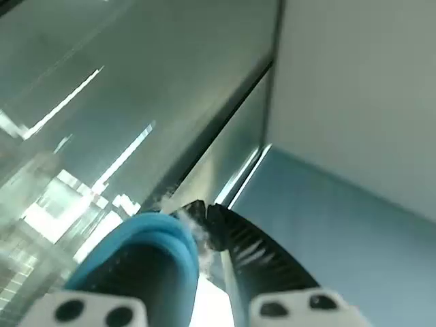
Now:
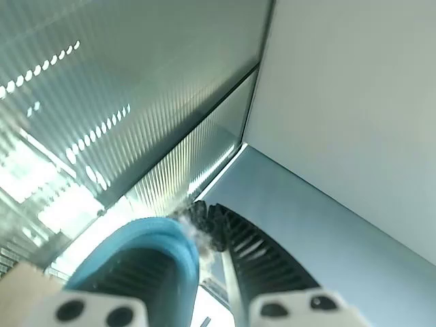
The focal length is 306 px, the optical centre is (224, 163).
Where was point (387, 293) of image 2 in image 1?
out of view
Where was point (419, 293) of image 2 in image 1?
out of view
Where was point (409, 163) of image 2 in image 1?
out of view
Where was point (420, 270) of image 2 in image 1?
out of view
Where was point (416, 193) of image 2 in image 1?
out of view
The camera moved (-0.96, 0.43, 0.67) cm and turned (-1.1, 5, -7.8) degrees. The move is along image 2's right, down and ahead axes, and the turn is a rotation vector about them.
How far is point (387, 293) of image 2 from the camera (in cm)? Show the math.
Match in image 1: out of view, so can't triangulate
Depth by eye ≈ 140.2 cm
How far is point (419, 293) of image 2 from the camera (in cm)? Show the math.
Match in image 1: out of view, so can't triangulate
Depth by eye ≈ 138.4 cm
